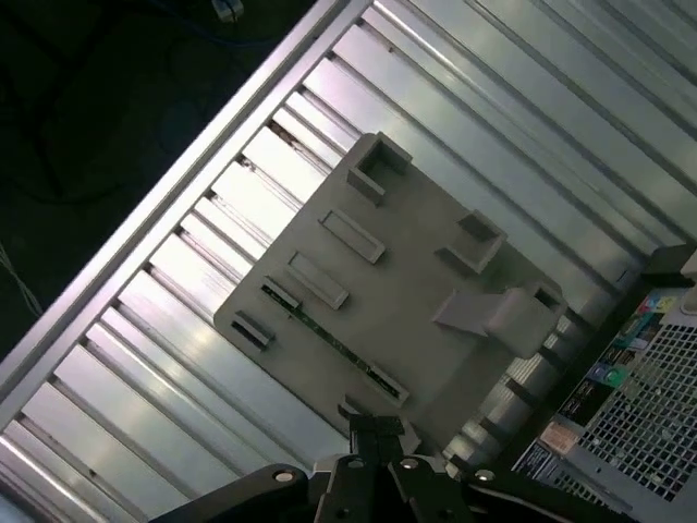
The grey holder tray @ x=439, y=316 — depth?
351 mm
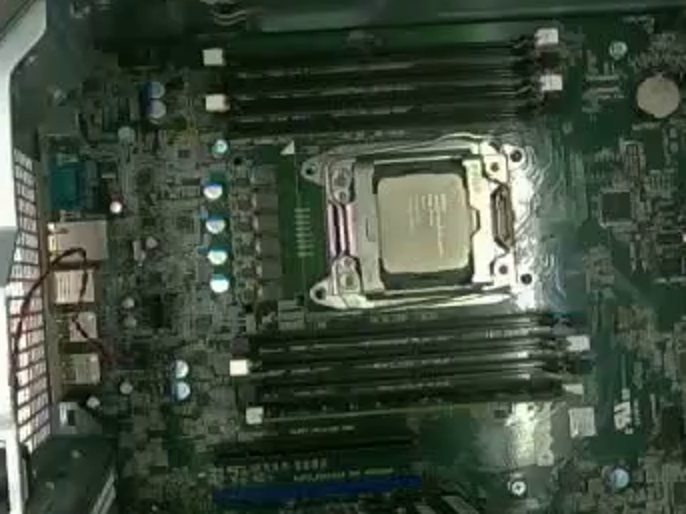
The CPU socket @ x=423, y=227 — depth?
361 mm
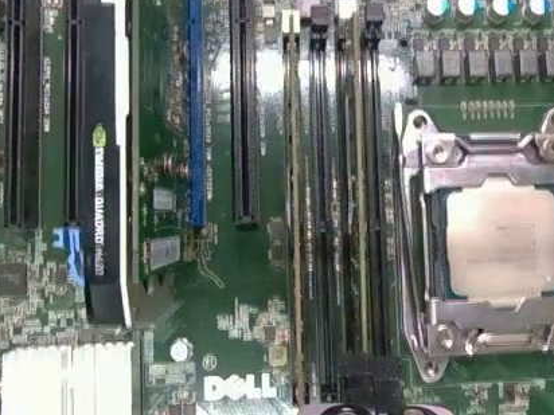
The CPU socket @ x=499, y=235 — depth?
193 mm
